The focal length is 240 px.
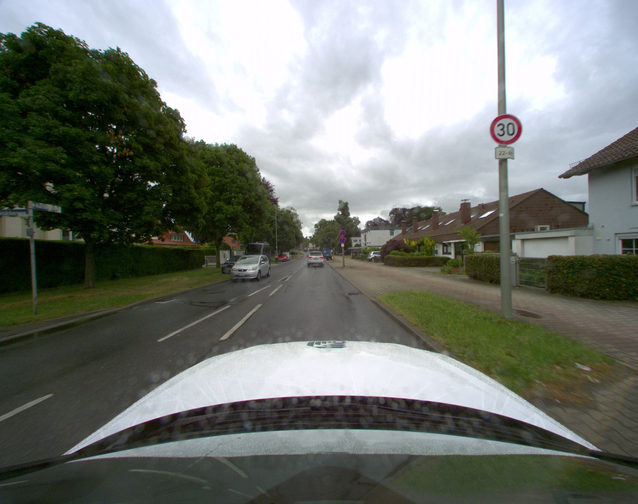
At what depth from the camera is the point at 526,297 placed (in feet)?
20.9

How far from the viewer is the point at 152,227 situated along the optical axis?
9784 mm

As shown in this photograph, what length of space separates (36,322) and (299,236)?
7113 centimetres

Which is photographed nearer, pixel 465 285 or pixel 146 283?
pixel 465 285

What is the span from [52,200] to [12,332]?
4.37 meters

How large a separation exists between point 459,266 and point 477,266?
15.8 feet

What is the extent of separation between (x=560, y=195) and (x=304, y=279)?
72.6ft

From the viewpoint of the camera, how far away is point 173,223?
14.0 meters

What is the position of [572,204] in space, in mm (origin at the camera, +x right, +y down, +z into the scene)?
(20383, -3741, 19539)

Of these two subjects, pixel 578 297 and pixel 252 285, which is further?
pixel 252 285

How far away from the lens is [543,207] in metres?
19.6

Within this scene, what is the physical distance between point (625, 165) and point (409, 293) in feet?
37.8

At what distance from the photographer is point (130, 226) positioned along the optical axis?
9949 mm

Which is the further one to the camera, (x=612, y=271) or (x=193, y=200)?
(x=193, y=200)

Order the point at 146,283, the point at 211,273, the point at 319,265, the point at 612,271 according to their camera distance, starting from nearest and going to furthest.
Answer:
the point at 612,271 < the point at 146,283 < the point at 211,273 < the point at 319,265

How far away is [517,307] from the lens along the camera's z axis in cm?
556

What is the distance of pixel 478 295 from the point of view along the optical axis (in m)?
7.00

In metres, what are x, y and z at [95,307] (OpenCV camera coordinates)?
(-6.96, 1.70, 7.28)

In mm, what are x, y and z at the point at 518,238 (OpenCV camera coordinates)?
(11761, -747, 14404)

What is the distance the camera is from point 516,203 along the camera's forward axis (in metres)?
19.4

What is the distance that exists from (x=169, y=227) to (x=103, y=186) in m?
4.33

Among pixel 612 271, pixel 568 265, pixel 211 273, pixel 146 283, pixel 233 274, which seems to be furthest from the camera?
pixel 211 273

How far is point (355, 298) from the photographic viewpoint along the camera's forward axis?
25.6 ft
